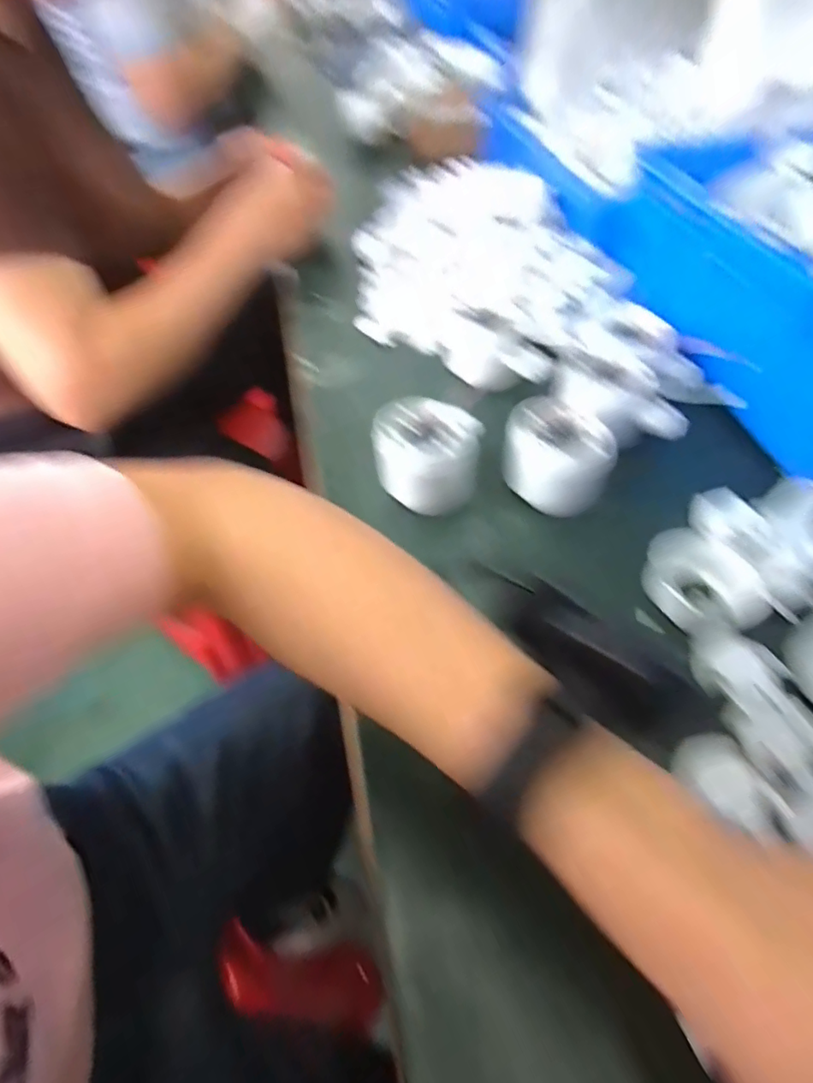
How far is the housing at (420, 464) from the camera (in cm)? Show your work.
Endpoints: (427, 398), (427, 516)
Real size ≈ 8.1 cm
Apparent size = 516 - 398 = 118 px
Focal length ≈ 530 px
Depth = focal length × real size / apparent size = 530 × 8.1 / 118 = 36.4 cm
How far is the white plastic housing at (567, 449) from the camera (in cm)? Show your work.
Endpoints: (505, 425), (608, 477)
Real size ≈ 8.1 cm
Apparent size = √((608 - 505)² + (477 - 425)²) = 115 px
Depth = focal length × real size / apparent size = 530 × 8.1 / 115 = 37.3 cm
